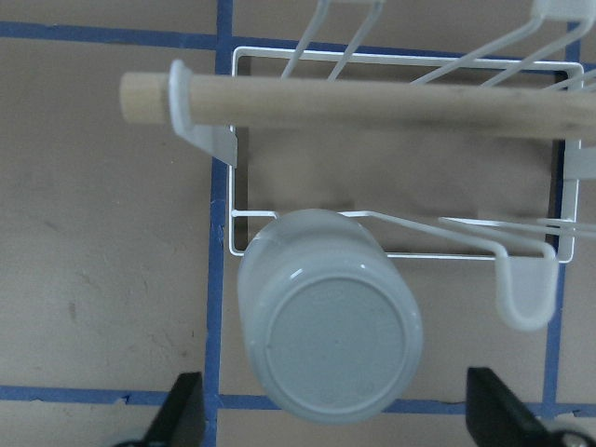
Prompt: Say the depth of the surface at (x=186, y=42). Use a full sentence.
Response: The depth at the surface at (x=186, y=42) is 0.277 meters.

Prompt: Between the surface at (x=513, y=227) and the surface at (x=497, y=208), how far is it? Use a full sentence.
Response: The distance separating the surface at (x=497, y=208) and the surface at (x=513, y=227) is roughly 0.017 meters.

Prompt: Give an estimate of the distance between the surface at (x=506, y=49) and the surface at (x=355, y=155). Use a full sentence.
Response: The distance of the surface at (x=506, y=49) from the surface at (x=355, y=155) is about 0.123 meters.

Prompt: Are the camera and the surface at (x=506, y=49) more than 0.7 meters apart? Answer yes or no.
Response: no

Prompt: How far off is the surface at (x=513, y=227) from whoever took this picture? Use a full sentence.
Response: Along the camera's viewing axis, the surface at (x=513, y=227) is 0.292 meters out.

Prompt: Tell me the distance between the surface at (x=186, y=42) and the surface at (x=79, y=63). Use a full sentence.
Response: The surface at (x=186, y=42) and the surface at (x=79, y=63) sit about 0.070 meters from each other.

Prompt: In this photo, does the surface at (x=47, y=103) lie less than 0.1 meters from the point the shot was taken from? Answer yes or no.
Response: no

